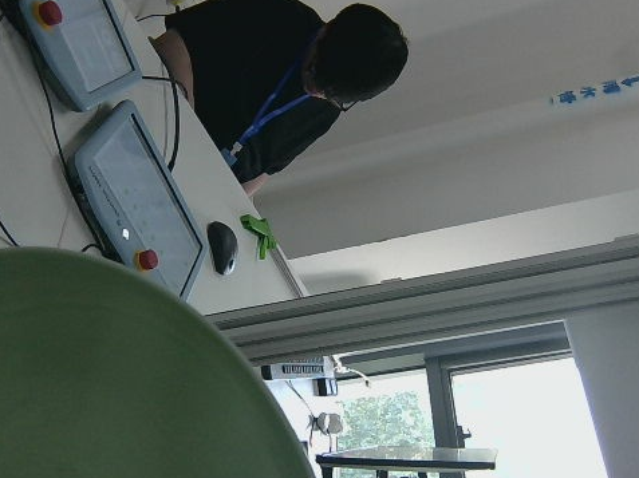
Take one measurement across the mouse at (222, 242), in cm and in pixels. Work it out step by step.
Physical span ≈ 10.6 cm
Edge pixels: (218, 221), (229, 274)
Span in pixels = √((229 - 218)² + (274 - 221)²) = 54 px
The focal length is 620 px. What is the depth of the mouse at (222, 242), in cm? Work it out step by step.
Depth = focal length × physical span / span in pixels = 620 × 10.6 / 54 = 121.7 cm
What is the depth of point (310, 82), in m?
1.45
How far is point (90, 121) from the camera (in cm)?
89.0
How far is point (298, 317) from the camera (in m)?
0.54
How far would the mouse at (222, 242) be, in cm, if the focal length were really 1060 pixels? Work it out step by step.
Depth = focal length × physical span / span in pixels = 1060 × 10.6 / 54 = 208.1 cm
